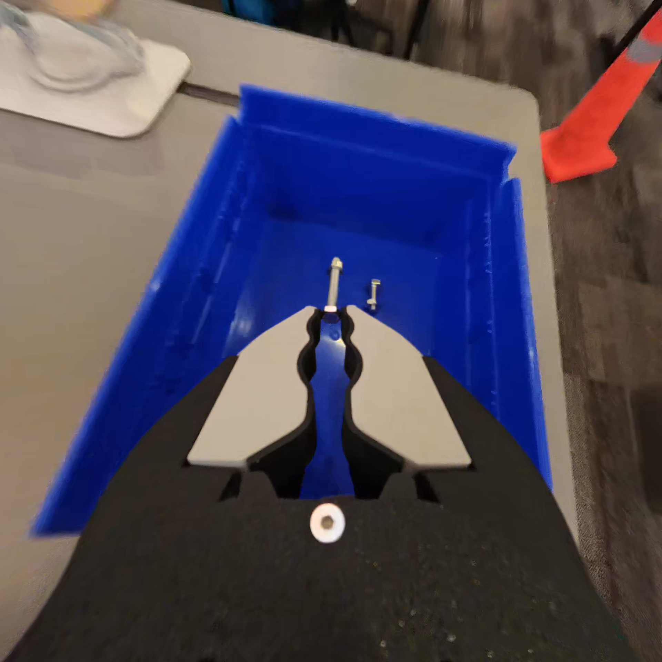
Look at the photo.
farther one between the surface at [221, 172] and the surface at [330, 291] = surface at [221, 172]
point-to-point distance the surface at [221, 172]–the surface at [560, 257] (cm) = 151.9
which farther the surface at [139, 399] or the surface at [560, 257] = surface at [560, 257]
the surface at [267, 151] z distance from camera (cm) = 23.8
